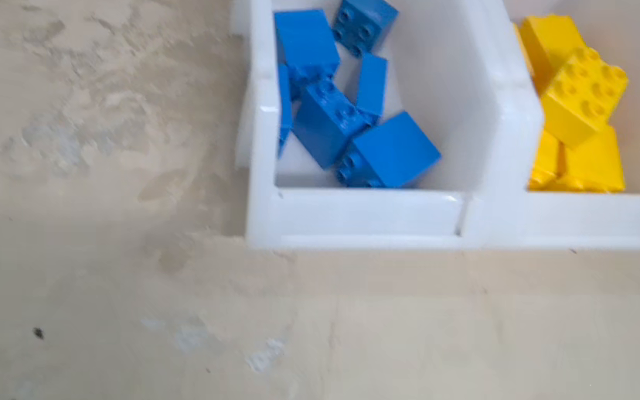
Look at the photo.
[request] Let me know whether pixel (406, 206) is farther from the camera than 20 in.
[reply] No.
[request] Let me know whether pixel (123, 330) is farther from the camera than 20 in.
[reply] No.
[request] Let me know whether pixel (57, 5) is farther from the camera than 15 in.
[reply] No.
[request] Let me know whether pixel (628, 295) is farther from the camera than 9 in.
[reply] Yes.
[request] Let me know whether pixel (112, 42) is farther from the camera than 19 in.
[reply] No.
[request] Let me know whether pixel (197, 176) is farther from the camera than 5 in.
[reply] Yes.
